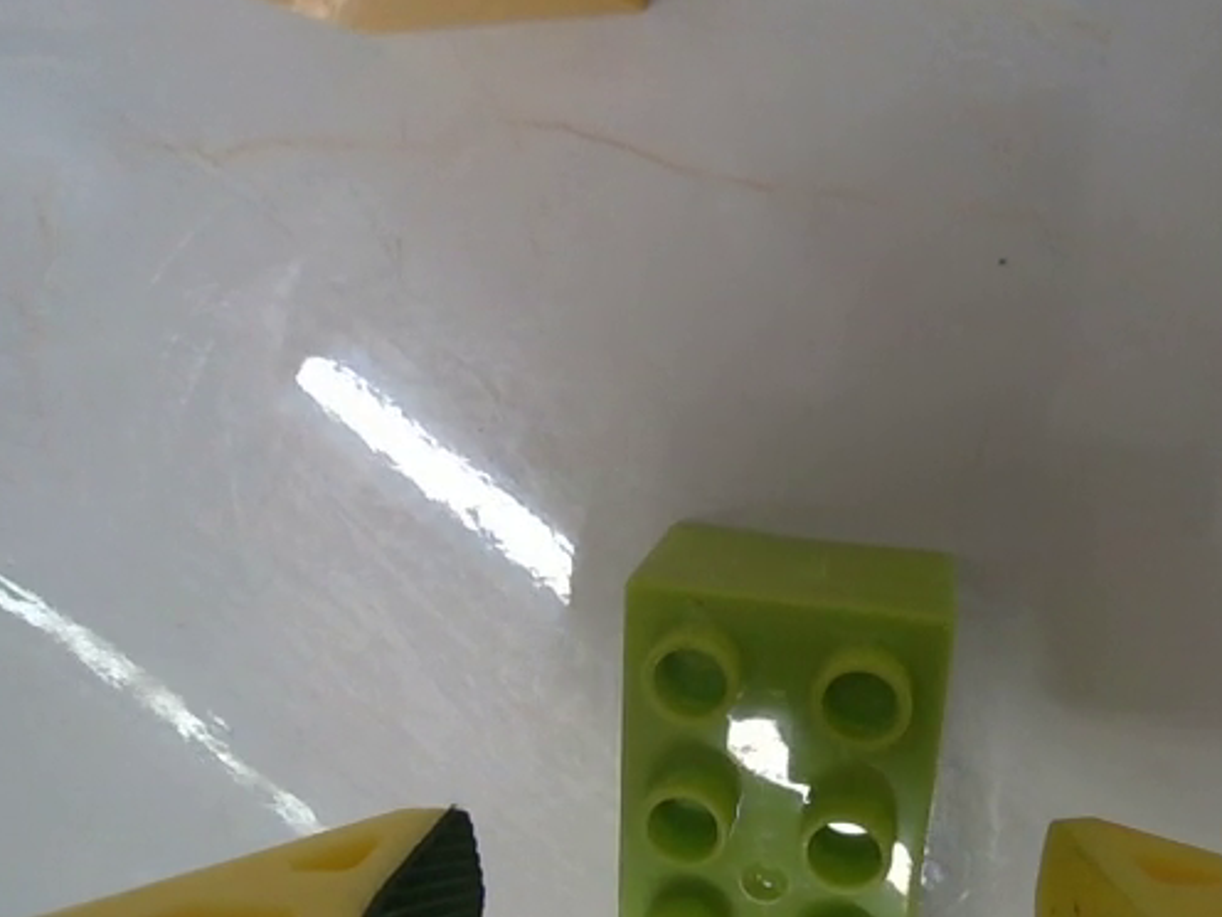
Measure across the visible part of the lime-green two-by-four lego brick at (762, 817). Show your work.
Physical span ≈ 3.1 cm
Edges: (618, 807), (928, 829)
Span in pixels = sqrt((928 - 618)^2 + (829 - 807)^2) = 311 px
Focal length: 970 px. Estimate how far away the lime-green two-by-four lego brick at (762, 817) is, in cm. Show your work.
Depth = focal length * physical span / span in pixels = 970 * 3.1 / 311 = 9.7 cm
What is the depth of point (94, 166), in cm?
11.2
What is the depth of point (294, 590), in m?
0.12
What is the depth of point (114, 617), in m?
0.13
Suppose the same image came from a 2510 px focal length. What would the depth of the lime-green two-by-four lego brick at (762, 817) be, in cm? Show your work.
Depth = focal length * physical span / span in pixels = 2510 * 3.1 / 311 = 25.0 cm
